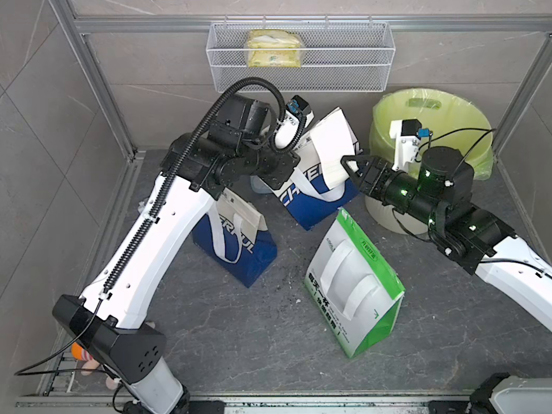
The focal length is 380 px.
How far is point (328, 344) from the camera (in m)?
0.848
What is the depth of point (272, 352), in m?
0.837
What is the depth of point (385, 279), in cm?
67.1
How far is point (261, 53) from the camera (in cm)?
88.1
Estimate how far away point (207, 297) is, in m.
0.921
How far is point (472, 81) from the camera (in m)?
1.077
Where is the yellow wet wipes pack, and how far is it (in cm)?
(266, 48), 88.8 cm
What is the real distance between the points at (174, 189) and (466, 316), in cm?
75.7
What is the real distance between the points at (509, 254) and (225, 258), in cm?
56.7
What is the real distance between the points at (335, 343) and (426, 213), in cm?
41.5
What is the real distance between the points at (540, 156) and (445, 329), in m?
0.562
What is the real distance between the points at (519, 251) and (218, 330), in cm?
64.4
